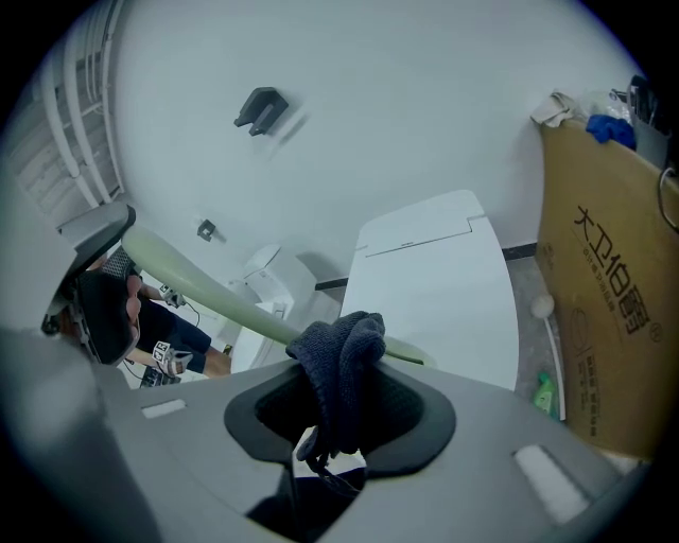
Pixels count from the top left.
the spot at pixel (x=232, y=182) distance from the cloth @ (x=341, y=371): 41.7 inches
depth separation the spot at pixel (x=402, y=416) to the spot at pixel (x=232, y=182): 26.3 inches
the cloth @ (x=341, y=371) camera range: 3.2 inches
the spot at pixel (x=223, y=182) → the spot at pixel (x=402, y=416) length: 45.7 inches
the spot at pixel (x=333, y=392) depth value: 3.0 inches
